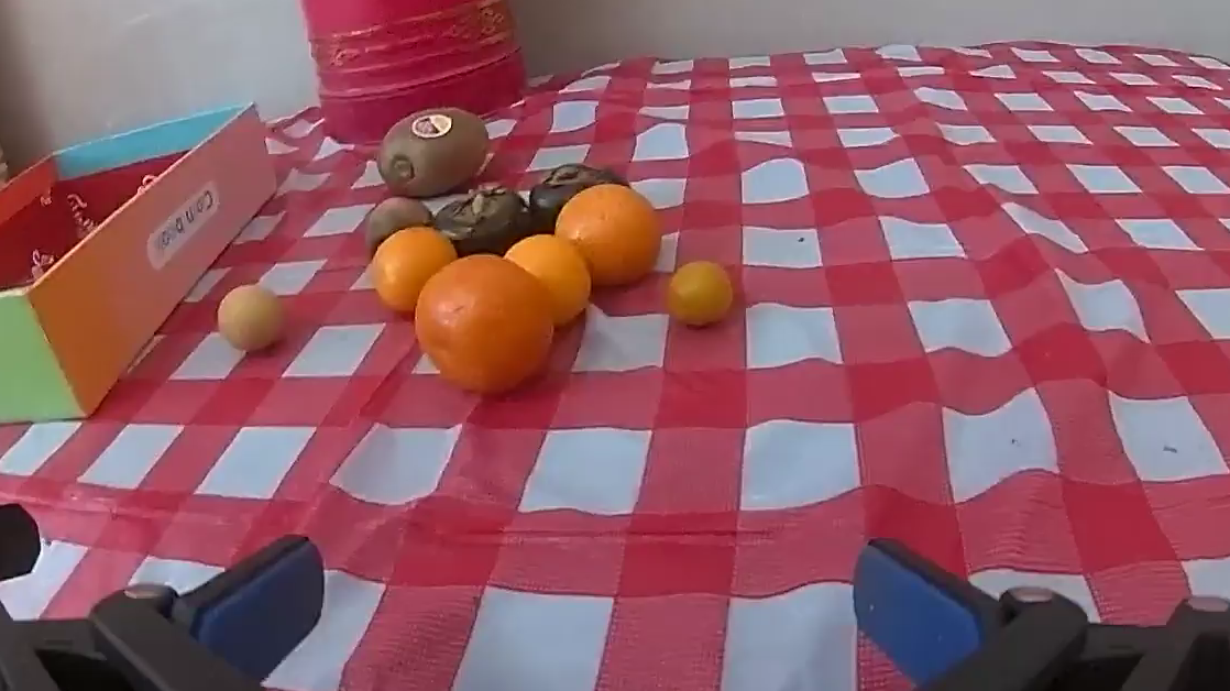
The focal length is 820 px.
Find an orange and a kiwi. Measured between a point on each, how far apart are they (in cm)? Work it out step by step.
Orange: pixel (486, 326), depth ≈ 23.1 cm
Kiwi: pixel (431, 152), depth ≈ 38.9 cm
Offset across the image ≈ 10.3 cm
Depth offset = 38.9 - 23.1 = 15.8 cm
Total distance = √(offset across the image² + depth offset²) = √(10.3² + 15.8²) = 18.9 cm
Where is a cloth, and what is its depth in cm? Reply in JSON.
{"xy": [1109, 326], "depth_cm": 21.9}
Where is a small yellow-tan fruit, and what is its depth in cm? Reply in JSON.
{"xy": [248, 321], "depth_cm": 28.5}
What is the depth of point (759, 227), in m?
0.323
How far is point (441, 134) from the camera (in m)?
0.389
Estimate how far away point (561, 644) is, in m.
0.166
